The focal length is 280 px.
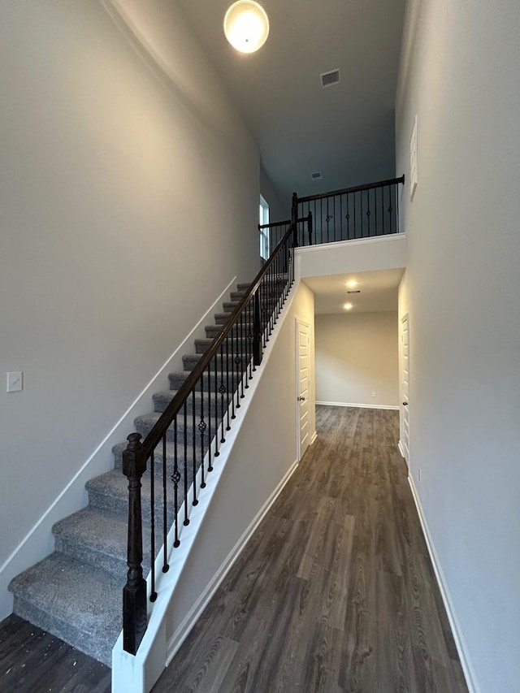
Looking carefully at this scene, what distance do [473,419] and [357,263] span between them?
2847mm

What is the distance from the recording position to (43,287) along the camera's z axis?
195 centimetres

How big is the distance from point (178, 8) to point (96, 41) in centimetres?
187

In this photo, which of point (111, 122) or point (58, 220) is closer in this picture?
point (58, 220)

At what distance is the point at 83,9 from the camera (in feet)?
7.41

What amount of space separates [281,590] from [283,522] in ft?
2.40

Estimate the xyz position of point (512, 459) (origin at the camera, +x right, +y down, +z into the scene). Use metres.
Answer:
(0.85, 0.38, 0.95)

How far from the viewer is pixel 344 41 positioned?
3799mm

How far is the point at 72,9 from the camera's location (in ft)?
7.13

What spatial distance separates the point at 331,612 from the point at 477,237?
219 centimetres

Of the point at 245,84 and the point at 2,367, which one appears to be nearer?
the point at 2,367

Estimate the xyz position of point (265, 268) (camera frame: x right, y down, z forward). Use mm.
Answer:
(58, -859, 3115)

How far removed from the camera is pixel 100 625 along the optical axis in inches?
56.2

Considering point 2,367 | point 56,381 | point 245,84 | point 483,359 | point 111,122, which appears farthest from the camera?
point 245,84

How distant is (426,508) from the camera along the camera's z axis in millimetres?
2383

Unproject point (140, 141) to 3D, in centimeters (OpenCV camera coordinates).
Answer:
(-119, -205, 283)

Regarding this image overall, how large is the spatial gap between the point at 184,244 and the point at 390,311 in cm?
596

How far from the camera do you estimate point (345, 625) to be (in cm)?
161

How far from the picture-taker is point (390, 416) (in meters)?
6.79

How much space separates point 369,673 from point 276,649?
1.50ft

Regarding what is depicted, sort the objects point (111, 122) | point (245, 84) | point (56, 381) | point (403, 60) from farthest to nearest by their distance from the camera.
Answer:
point (245, 84)
point (403, 60)
point (111, 122)
point (56, 381)

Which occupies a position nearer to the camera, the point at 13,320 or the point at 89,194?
the point at 13,320

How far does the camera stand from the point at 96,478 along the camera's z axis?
221 centimetres
